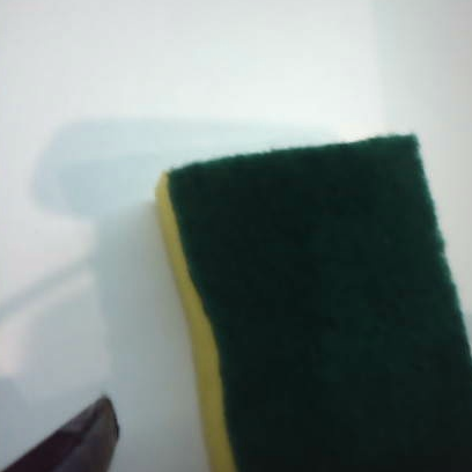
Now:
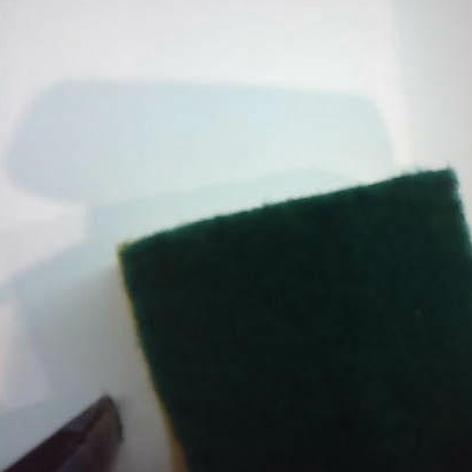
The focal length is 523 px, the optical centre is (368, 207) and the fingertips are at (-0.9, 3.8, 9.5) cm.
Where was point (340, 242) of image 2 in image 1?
[328, 183]
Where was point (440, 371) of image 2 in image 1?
[400, 282]
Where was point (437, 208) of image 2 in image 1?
[403, 163]
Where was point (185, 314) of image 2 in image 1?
[214, 222]
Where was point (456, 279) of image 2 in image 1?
[417, 218]
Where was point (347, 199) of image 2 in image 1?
[334, 151]
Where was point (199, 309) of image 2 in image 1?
[224, 218]
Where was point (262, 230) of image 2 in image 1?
[270, 169]
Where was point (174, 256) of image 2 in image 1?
[206, 180]
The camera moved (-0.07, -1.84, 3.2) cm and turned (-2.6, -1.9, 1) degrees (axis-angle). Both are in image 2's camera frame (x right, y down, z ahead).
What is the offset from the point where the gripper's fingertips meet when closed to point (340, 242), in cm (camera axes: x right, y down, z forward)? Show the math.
Same point in image 1: (328, 183)
Lens distortion: small
Without the rotation = (328, 183) rotated by (2.6, 1.9, -1) degrees = (345, 160)
Parallax in y = 160 - 242 = -82 px
Pixels from centre = 160 - 207 = -47 px
Depth = (focal length * move down - pixels from centre * move ahead) / parallax = (523 * (-1.84) - (-47) * 3.2) / (-82) = (-962.32 - (-150.4)) / (-82) = -811.92 / (-82) = 9.9 cm
Right of the camera = (x - centre x) * depth / focal length = (340 - 368) * 9.9 / 523 = -0.5 cm
Down from the camera = (y - centre y) * depth / focal length = (242 - 207) * 9.9 / 523 = 0.7 cm
Offset = (right, down, depth) - fingertips = (-0.5, 0.7, 9.9) - (-0.9, 3.8, 9.5) = (0.4, -3.1, 0.4) cm
Between the fingers? no
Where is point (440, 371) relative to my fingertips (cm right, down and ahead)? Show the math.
Same point in image 1: (400, 282)
Lens distortion: small
Without the rotation = (400, 282) rotated by (2.6, 1.9, -1) degrees = (418, 257)
Parallax in y = 257 - 371 = -114 px
Pixels from centre = 257 - 207 = 50 px
Depth = (focal length * move down - pixels from centre * move ahead) / parallax = (523 * (-1.84) - 50 * 3.2) / (-114) = (-962.32 - 160) / (-114) = -1122.32 / (-114) = 9.8 cm
Right of the camera = (x - centre x) * depth / focal length = (440 - 368) * 9.8 / 523 = 1.3 cm
Down from the camera = (y - centre y) * depth / focal length = (371 - 207) * 9.8 / 523 = 3.1 cm
Offset = (right, down, depth) - fingertips = (1.3, 3.1, 9.8) - (-0.9, 3.8, 9.5) = (2.2, -0.7, 0.3) cm
Between the fingers? maybe
